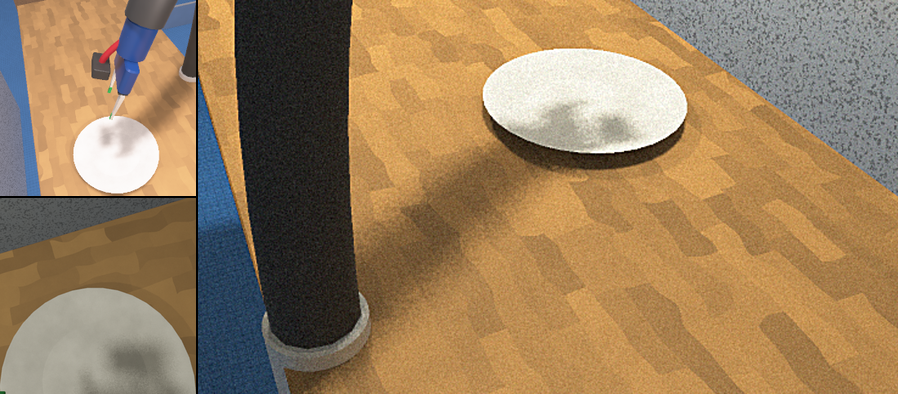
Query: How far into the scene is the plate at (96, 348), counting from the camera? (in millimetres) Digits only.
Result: 314
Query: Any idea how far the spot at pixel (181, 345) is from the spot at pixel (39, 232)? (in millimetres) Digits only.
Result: 655
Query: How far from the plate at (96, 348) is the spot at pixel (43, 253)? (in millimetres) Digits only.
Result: 186
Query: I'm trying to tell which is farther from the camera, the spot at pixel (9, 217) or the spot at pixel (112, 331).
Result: spot at pixel (9, 217)
